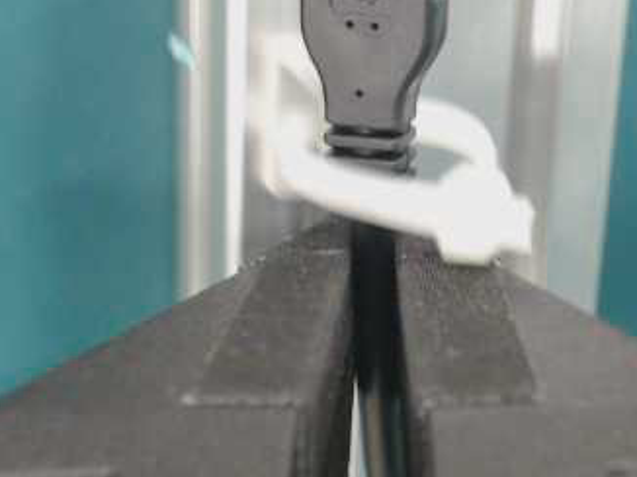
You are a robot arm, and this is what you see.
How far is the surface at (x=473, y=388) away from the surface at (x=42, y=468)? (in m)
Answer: 0.031 m
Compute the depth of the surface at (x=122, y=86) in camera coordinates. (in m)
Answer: 0.186 m
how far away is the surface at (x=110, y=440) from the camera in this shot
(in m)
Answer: 0.080 m
